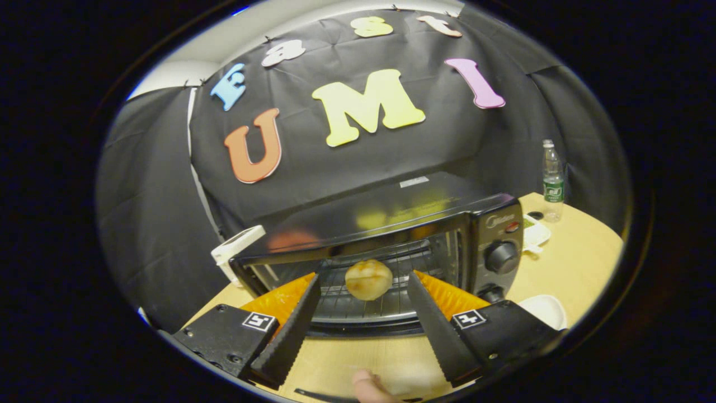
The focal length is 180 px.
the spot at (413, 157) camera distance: 557 millimeters
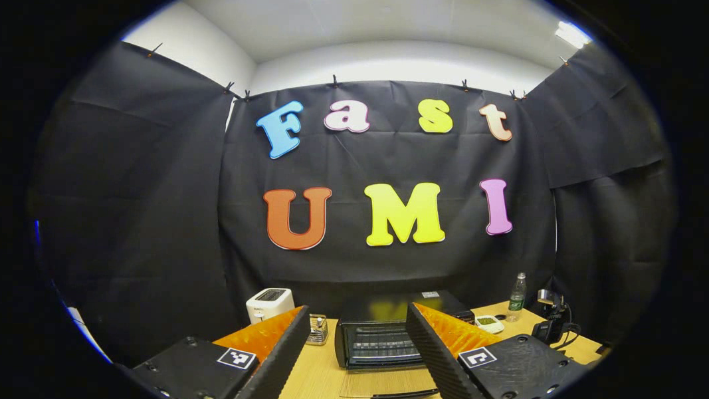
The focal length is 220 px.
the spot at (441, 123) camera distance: 968 millimeters
